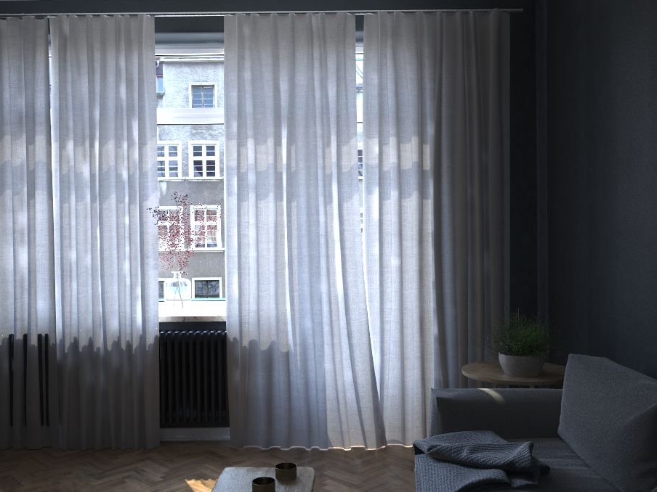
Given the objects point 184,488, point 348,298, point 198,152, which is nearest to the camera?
point 184,488

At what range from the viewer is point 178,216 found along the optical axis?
4.09m

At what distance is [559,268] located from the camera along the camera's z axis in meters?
3.89

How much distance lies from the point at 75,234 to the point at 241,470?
2.54 meters

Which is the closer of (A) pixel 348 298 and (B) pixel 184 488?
(B) pixel 184 488

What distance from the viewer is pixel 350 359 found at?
4060 mm

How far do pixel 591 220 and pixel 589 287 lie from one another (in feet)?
1.16

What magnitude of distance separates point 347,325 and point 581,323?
4.53 ft

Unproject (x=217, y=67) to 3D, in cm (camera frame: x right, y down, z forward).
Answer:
(-77, -125, 453)

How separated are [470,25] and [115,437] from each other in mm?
3474

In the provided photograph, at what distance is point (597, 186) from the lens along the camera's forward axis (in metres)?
3.31

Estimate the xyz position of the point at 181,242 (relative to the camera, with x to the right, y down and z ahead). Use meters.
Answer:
(-1.03, -0.02, 4.54)

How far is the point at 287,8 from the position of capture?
431 centimetres

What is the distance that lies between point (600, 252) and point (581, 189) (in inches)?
17.0

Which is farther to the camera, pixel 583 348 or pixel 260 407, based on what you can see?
pixel 260 407

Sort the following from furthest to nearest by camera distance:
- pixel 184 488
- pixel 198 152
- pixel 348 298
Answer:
pixel 198 152, pixel 348 298, pixel 184 488

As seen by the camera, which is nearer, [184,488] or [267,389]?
[184,488]

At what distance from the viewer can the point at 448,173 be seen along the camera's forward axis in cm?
413

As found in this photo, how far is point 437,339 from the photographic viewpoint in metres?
4.13

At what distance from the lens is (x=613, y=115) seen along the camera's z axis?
311cm

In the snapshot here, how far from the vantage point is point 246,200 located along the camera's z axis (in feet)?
13.5

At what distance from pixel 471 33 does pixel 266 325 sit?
2.27 metres

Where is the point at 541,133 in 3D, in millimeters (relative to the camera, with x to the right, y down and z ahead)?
(1396, -735, 4197)
